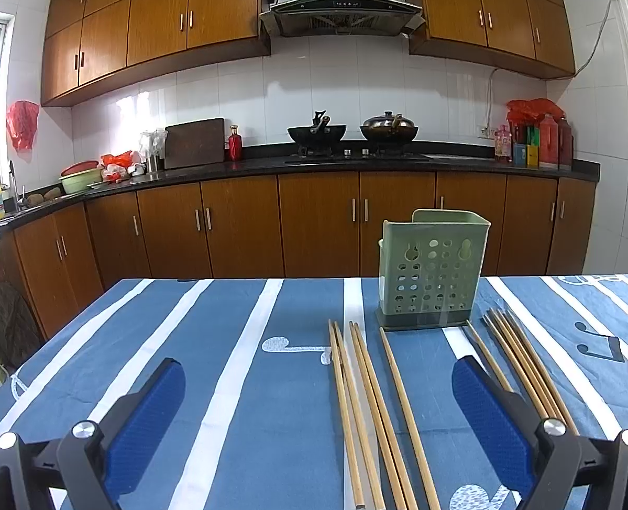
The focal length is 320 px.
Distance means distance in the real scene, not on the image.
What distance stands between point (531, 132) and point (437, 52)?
81.8 cm

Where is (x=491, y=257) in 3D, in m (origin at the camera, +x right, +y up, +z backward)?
(0.973, -0.006, -1.584)

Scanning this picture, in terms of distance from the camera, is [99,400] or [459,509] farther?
[99,400]

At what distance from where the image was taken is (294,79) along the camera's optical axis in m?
1.819

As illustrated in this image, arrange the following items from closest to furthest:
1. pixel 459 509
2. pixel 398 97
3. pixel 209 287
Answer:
1. pixel 459 509
2. pixel 209 287
3. pixel 398 97

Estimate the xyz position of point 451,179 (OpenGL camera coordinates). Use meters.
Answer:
(0.674, 0.379, -1.453)

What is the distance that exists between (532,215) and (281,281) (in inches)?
63.27

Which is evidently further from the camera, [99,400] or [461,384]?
[99,400]

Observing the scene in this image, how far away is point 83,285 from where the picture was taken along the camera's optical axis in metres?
1.470

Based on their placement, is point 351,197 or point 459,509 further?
point 351,197

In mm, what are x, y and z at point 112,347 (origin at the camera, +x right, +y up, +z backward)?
(-278, -123, -365)

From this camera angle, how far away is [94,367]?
12.62 inches

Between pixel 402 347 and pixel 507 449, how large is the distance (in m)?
0.311

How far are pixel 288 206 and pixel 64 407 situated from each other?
1333mm

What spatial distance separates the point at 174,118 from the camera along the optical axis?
1895 mm

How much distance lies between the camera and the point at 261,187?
58.32 inches

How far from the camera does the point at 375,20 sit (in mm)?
1469

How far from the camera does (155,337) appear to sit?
0.396 m

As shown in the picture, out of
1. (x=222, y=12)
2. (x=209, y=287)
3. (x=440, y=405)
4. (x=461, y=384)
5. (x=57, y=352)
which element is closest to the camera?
(x=461, y=384)

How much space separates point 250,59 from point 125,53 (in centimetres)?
80.7

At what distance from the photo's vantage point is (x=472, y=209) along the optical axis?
58.93 inches

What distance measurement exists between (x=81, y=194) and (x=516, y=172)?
2.402 meters

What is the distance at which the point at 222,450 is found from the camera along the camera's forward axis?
229 mm
